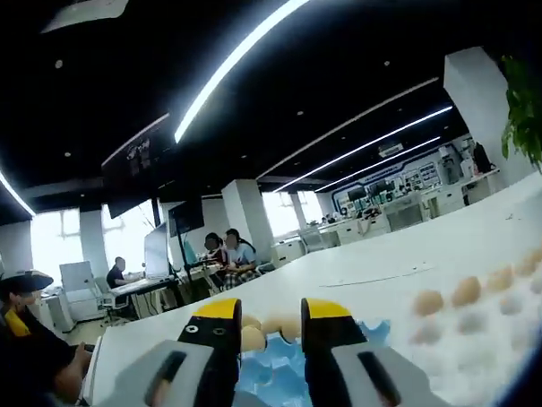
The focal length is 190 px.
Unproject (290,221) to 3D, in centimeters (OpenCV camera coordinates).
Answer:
(57.0, 53.0, 542.5)

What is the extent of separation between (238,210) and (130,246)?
293.2cm

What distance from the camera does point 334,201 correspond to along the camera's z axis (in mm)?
5684

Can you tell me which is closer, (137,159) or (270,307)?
(270,307)

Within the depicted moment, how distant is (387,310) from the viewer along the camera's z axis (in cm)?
22.3

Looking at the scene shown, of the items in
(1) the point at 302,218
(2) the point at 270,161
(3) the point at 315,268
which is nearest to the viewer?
(3) the point at 315,268

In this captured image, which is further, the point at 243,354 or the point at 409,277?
the point at 409,277

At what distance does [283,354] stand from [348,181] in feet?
18.908

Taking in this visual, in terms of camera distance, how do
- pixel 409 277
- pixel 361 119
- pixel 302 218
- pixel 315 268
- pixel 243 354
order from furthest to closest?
pixel 302 218 > pixel 361 119 > pixel 315 268 > pixel 409 277 > pixel 243 354

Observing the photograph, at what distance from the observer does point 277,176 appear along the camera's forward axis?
5.368 metres

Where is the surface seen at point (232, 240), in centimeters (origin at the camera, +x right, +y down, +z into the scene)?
(-49.9, 47.9, 237.6)

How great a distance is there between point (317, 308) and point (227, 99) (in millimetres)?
2763

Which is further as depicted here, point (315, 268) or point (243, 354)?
point (315, 268)

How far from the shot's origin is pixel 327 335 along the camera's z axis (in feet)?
0.213

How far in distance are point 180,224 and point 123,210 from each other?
1175 mm

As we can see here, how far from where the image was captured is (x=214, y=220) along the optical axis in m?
5.247

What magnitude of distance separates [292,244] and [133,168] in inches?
114.25

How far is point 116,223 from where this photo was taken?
345.4cm

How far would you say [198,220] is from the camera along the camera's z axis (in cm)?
191.5

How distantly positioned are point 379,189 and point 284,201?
9.108ft

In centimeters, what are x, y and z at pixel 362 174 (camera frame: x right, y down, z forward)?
(270.2, -88.4, 509.8)

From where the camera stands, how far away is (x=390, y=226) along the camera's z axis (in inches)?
64.82

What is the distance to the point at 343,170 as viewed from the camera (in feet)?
17.146
